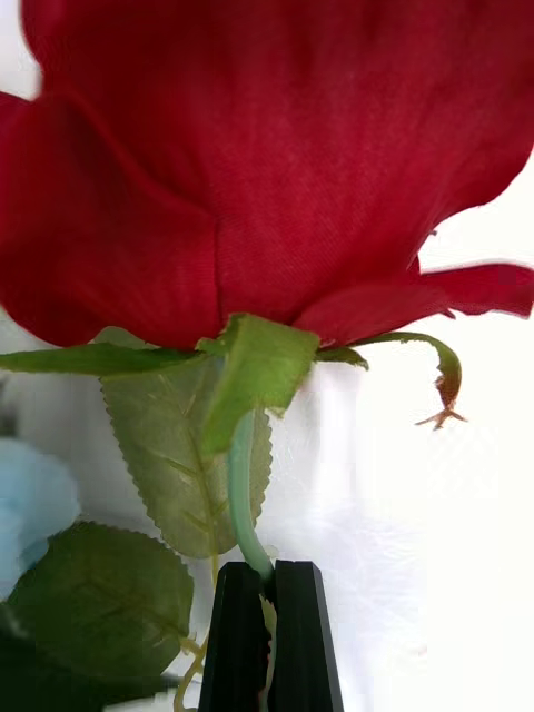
Input: Where along the depth axis is the point at [432, 666], counting from the camera?
Output: 5.8 in or so.
Input: Where along the depth axis is the point at [399, 363], counting from the camera?
Output: 5.4 in or so.
Input: Where along the depth axis is the point at [508, 334], counting from the camera?
Output: 5.3 in or so.
Input: Where along the depth axis is the point at [452, 579], counting from the camera?
Output: 5.7 in or so.
Input: Where along the depth axis is the point at [276, 462], counting from the camera?
Output: 5.5 in or so.
